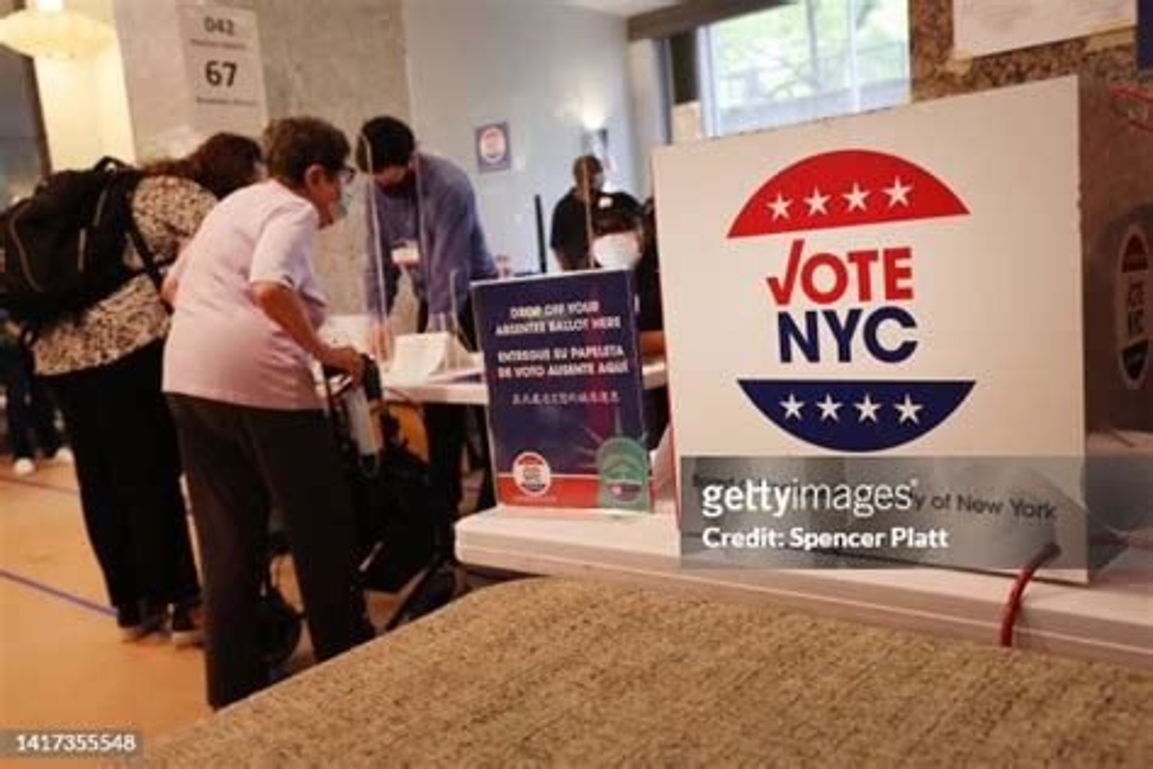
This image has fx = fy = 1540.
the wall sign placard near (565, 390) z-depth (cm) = 210
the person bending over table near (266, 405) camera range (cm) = 372
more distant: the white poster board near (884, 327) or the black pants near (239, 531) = black pants
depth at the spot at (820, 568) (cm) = 190
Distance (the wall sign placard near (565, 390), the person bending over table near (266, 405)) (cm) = 178
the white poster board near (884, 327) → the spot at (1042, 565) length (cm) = 34
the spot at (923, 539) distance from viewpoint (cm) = 187
